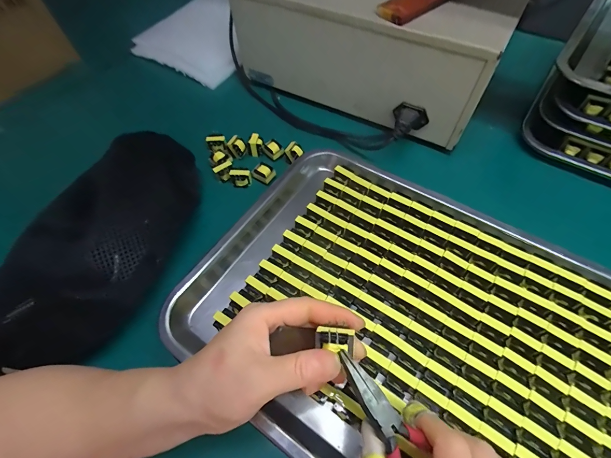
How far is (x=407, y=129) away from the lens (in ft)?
1.225

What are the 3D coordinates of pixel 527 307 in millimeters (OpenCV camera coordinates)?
(203, 72, 282)

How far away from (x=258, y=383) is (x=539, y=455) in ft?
0.696

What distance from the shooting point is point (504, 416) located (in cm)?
23.2

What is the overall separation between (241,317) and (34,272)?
0.663 ft

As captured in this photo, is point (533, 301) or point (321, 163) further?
point (321, 163)

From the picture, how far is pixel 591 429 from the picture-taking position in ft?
0.736

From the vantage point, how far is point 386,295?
0.290 meters

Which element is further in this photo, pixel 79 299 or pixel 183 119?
pixel 183 119

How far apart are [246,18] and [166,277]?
1.206 feet

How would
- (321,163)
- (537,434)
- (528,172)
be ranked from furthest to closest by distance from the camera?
(528,172) > (321,163) > (537,434)

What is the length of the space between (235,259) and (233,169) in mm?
121

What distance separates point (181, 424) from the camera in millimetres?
185

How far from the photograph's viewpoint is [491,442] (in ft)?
0.732

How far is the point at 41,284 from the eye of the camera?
26.4 centimetres

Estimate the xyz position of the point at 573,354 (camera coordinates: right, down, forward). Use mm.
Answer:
(226, 105, 258)

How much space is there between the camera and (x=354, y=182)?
36.6 cm

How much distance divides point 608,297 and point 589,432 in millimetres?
123

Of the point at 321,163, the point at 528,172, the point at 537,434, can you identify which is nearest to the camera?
the point at 537,434

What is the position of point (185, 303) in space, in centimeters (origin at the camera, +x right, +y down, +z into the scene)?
(-11.5, 7.2, 29.6)

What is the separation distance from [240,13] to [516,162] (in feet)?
1.775

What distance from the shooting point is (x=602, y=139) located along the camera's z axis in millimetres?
373

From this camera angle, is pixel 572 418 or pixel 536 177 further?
pixel 536 177
